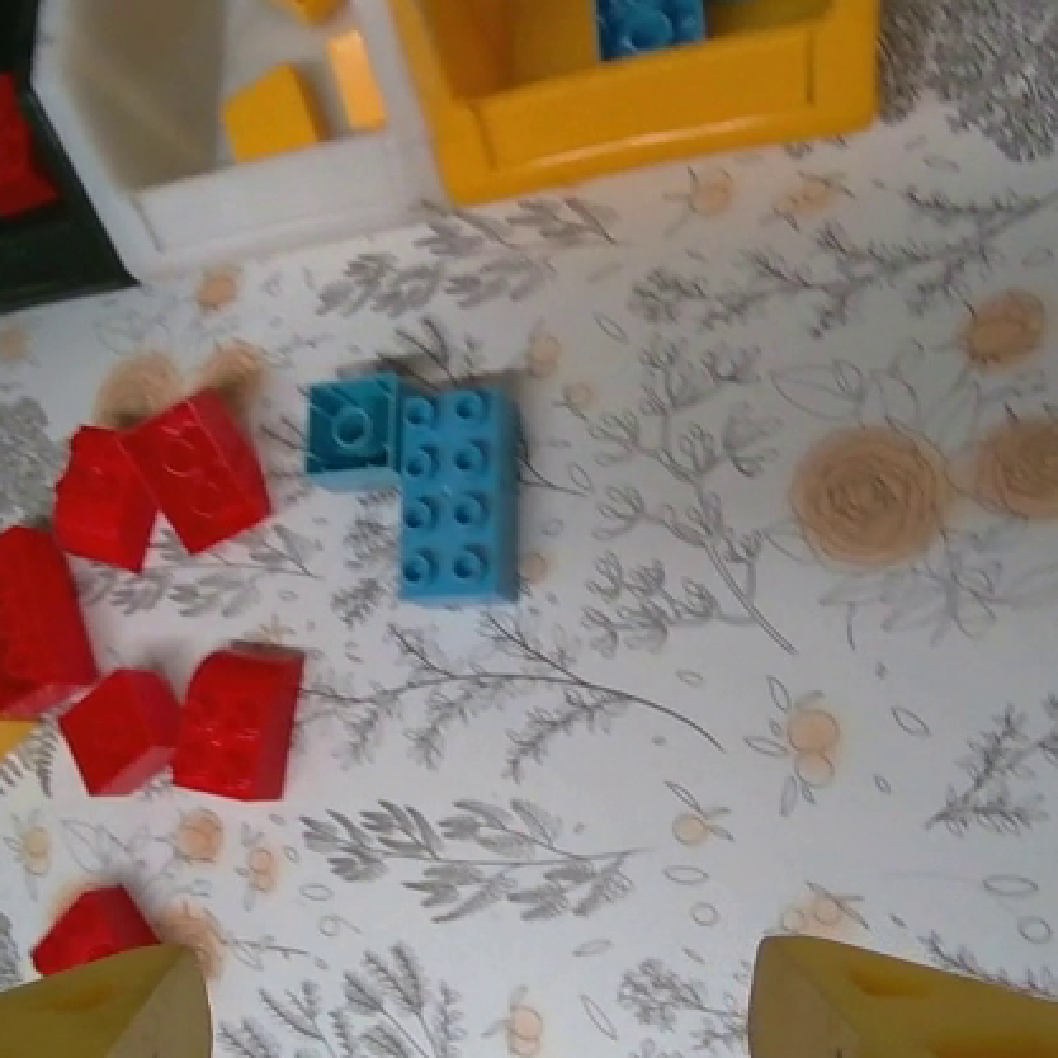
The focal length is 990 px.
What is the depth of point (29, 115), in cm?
31.0
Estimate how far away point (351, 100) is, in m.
0.330
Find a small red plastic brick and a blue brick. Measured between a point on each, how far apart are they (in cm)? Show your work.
Small red plastic brick: pixel (100, 927), depth ≈ 32.3 cm
Blue brick: pixel (463, 432), depth ≈ 29.7 cm
Difference across the image ≈ 19.7 cm
Depth difference = 32.3 - 29.7 = 2.6 cm
Total distance = sqrt(difference across the image^2 + depth difference^2) = sqrt(19.7^2 + 2.6^2) = 19.9 cm
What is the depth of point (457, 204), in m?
0.299
